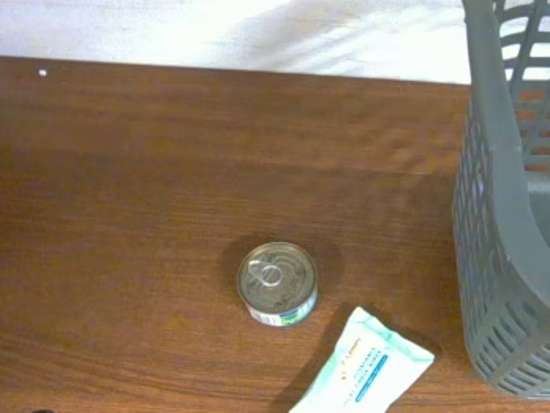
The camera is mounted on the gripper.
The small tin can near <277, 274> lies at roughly 48.5 centimeters from the camera.
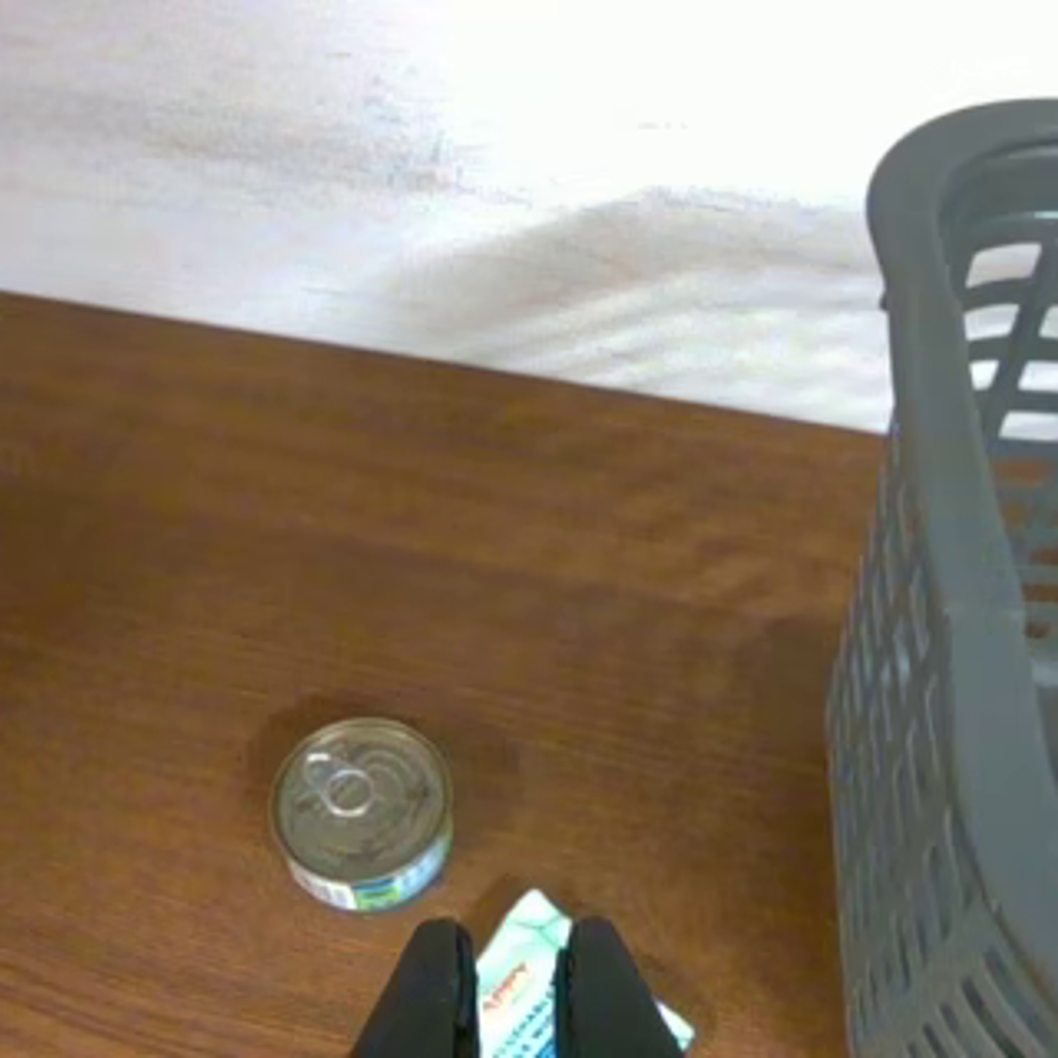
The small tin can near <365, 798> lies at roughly 44.9 centimeters from the camera.
